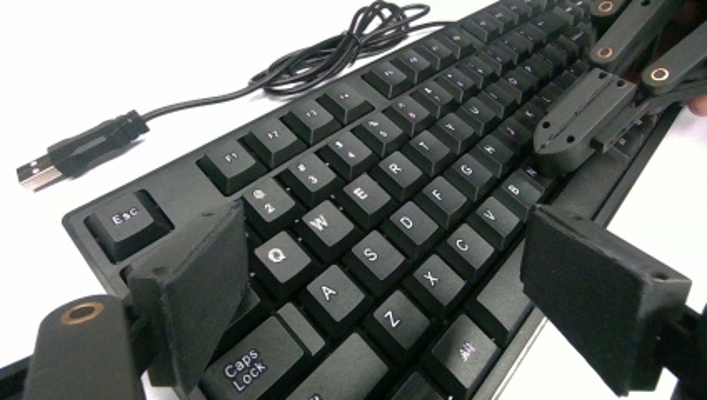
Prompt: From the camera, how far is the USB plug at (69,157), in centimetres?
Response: 13.2 cm.

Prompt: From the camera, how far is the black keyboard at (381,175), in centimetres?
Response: 14.0 cm.

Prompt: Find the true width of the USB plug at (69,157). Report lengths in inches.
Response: About 0.5 in, judging by the image.

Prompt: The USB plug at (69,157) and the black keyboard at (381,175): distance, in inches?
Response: approx 4.6 in

